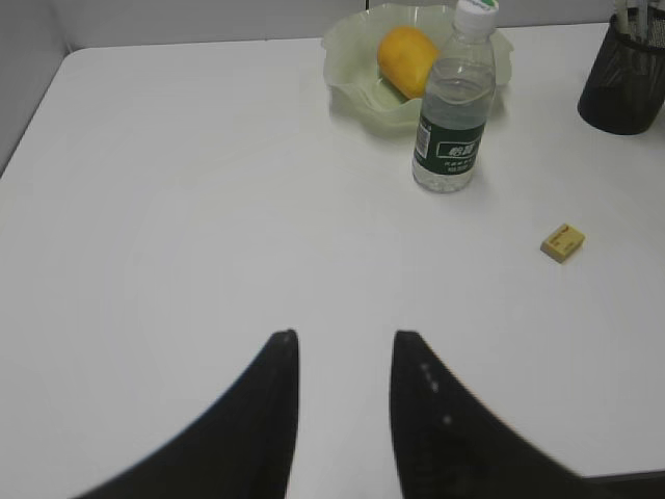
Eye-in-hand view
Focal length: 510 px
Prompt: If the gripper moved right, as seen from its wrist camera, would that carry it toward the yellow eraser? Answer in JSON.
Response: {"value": "yes"}

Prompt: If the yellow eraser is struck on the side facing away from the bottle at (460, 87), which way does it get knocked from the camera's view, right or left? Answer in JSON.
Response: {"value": "left"}

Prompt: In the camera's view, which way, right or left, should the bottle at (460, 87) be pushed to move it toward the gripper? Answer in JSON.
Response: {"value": "left"}

